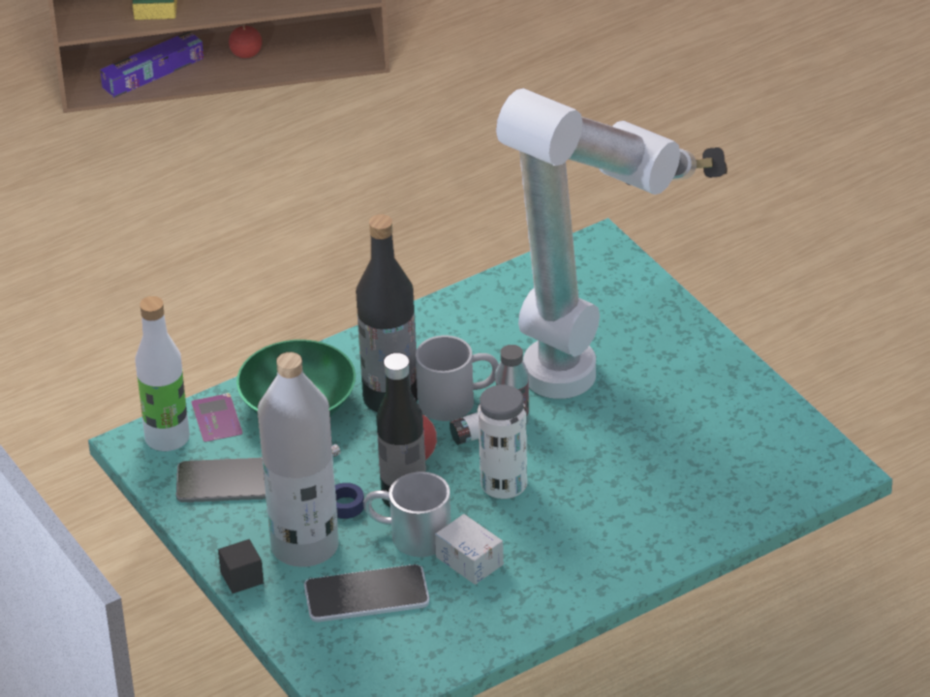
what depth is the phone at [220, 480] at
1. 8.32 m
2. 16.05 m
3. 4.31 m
3.
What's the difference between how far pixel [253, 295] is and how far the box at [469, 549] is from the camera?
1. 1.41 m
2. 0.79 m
1.
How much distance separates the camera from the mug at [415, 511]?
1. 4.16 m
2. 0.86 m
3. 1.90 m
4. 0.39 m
1.
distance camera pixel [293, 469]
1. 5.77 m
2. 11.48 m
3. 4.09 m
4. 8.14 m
3.
